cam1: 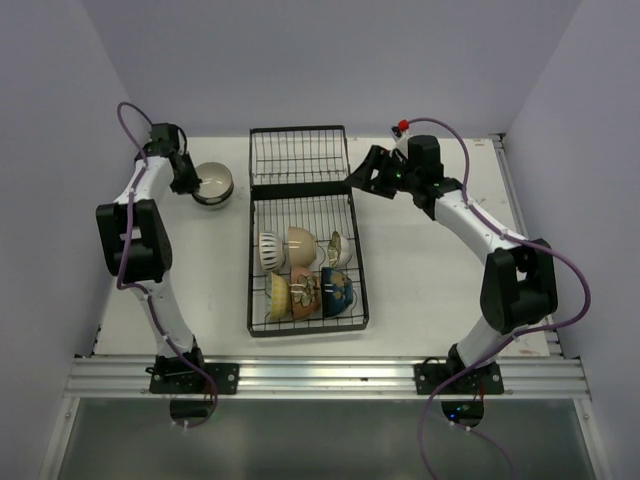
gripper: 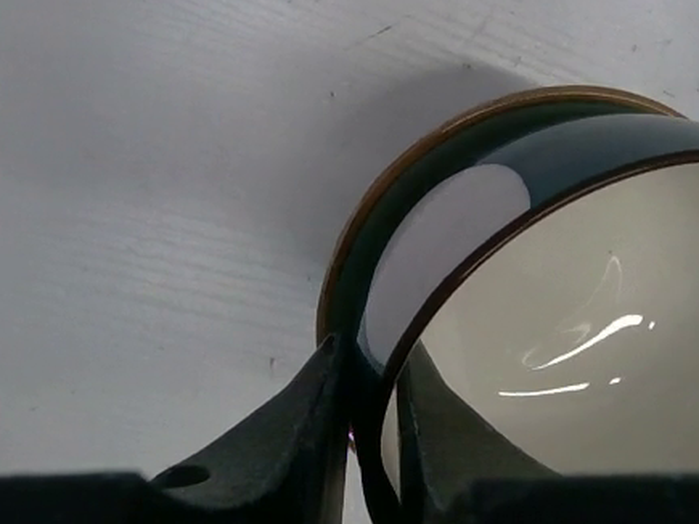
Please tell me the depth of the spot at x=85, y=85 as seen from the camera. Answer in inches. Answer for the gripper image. 7.5 inches
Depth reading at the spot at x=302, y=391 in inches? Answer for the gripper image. 4.1 inches
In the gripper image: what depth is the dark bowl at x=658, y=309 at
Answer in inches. 6.5 inches
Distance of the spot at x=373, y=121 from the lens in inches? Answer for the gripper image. 7.7 inches
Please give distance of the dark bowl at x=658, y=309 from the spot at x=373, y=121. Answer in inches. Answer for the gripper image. 4.0 inches
